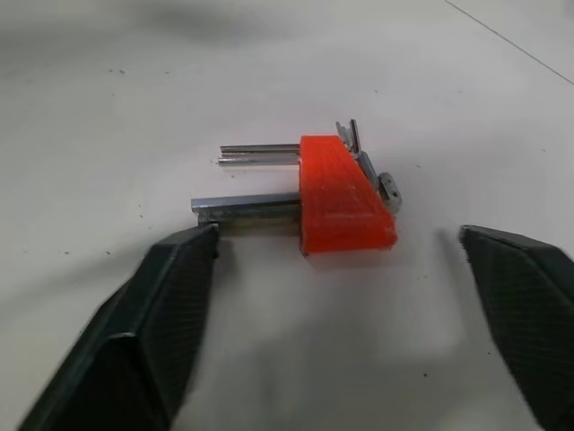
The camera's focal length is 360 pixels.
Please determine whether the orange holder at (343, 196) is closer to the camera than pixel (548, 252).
No.

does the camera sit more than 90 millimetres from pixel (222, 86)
Yes.

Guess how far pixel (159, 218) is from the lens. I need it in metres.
0.104 metres.

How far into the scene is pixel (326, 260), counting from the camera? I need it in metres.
0.101 metres.

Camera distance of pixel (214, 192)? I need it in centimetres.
11.0 centimetres.

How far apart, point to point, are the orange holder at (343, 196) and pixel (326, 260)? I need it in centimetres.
1.9 centimetres.

